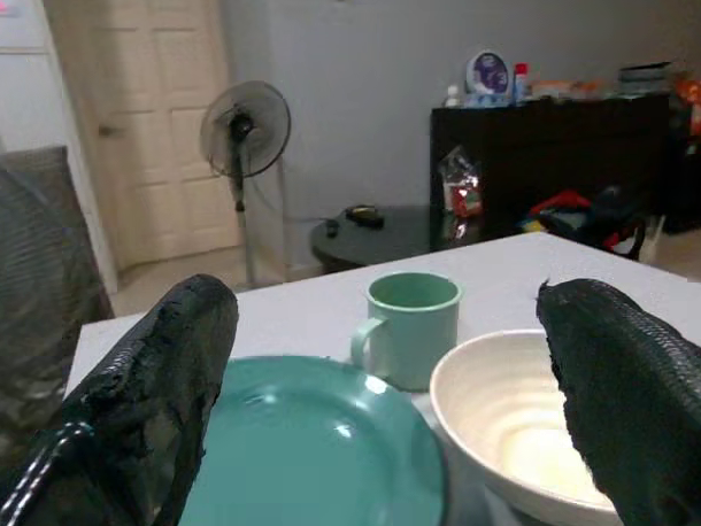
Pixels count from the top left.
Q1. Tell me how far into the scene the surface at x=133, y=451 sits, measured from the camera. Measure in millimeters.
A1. 62

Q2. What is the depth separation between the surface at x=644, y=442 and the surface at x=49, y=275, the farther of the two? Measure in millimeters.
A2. 775

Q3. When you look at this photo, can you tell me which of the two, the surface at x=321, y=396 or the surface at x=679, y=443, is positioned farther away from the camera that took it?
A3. surface at x=321, y=396

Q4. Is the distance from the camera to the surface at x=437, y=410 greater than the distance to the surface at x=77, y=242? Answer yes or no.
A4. No.

